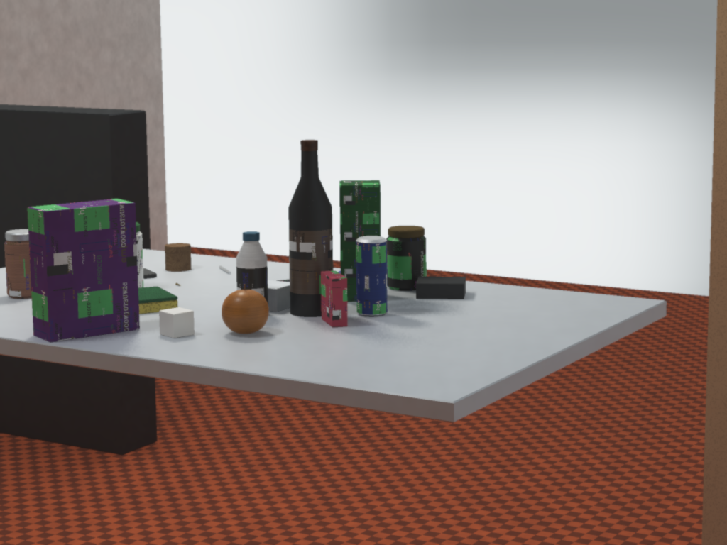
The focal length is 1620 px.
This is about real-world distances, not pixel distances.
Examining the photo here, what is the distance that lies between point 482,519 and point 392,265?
1.488 m

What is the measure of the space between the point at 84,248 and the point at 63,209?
0.246 ft

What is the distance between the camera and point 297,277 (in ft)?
9.107

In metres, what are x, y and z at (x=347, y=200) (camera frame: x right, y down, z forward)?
(-0.028, -0.128, 2.876)

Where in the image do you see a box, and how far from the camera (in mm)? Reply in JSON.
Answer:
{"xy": [83, 269], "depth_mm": 2621}

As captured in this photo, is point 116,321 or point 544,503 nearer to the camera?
point 116,321

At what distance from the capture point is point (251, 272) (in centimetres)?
277.0

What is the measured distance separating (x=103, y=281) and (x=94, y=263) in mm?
35

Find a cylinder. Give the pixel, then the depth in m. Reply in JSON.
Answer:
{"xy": [177, 257], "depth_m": 3.221}

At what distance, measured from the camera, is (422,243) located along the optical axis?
2996 mm

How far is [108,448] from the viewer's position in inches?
194.24

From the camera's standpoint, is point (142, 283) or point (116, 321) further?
point (142, 283)

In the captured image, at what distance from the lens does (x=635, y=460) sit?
481.2 centimetres

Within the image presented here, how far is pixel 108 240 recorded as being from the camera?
2.639m

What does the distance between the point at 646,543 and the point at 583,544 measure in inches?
6.24

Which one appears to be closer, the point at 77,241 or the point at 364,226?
the point at 77,241

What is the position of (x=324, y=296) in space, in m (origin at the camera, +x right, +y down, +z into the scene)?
(-0.065, 0.040, 2.732)

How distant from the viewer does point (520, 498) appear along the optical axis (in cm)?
447.0

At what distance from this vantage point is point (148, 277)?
3.154 metres
